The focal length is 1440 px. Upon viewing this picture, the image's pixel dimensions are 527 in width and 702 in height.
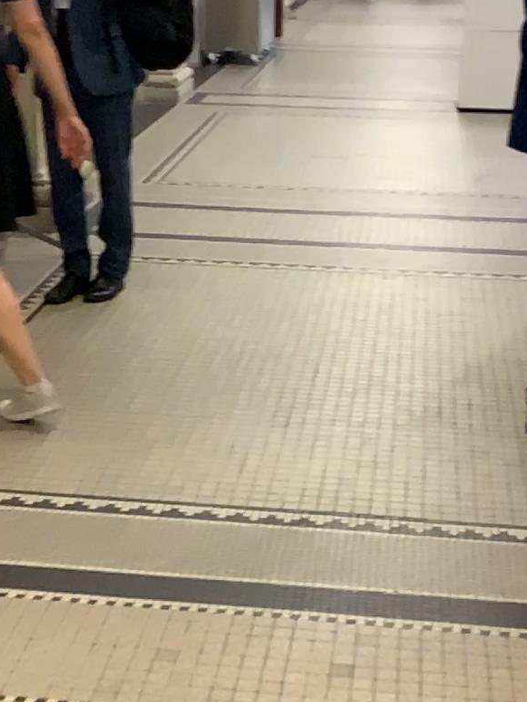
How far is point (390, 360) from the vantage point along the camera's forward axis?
4.67 m

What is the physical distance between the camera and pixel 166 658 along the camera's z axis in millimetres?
2846

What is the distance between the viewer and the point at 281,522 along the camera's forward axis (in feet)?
11.6

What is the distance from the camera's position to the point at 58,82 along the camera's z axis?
4254 mm

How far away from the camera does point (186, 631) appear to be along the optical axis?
2.96 m

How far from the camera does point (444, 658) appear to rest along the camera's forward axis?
2.89m
